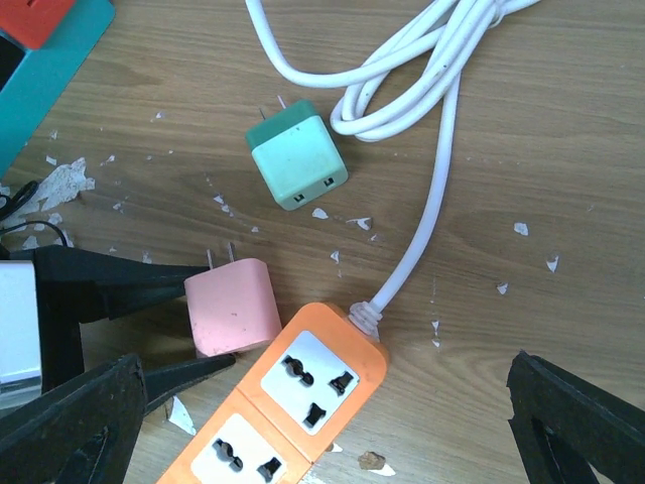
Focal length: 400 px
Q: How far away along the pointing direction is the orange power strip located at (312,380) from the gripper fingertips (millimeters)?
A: approx. 59 millimeters
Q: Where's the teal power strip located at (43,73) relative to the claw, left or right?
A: left
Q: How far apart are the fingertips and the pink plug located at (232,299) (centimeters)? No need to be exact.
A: approx. 11 centimeters
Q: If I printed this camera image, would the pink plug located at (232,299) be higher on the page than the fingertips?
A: yep
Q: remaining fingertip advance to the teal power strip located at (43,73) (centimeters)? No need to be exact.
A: approx. 21 centimeters
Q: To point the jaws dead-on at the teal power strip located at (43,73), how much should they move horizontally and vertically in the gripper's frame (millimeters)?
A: 186 millimeters to the left, 59 millimeters up
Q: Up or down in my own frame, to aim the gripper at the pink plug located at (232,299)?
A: down
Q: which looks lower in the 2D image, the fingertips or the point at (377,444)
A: the point at (377,444)
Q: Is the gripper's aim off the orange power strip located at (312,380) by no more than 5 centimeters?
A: nope
